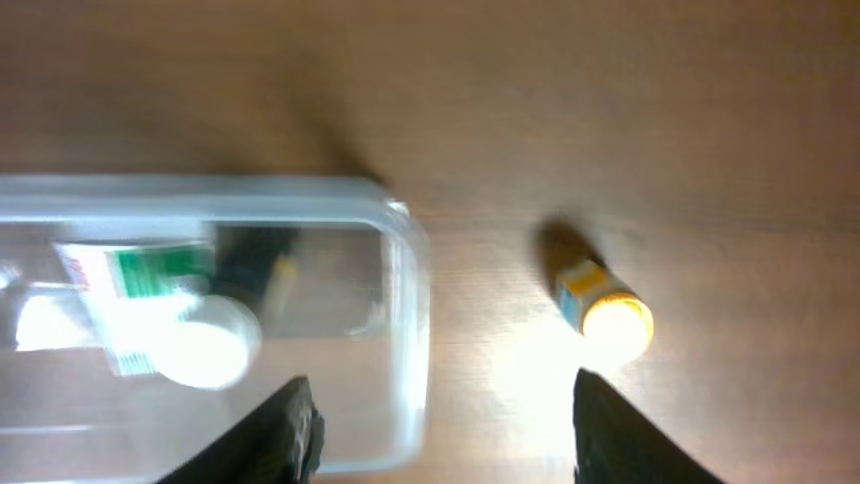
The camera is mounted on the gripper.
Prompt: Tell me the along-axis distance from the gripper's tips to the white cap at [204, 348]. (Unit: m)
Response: 0.059

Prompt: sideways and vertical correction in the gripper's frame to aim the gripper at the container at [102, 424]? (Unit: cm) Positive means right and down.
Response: (-22.9, 17.3)

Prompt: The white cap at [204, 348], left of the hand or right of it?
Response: left

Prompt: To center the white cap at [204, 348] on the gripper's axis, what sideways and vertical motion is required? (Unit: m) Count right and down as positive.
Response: (-0.084, 0.034)

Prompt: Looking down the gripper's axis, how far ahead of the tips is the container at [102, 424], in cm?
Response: 14.9

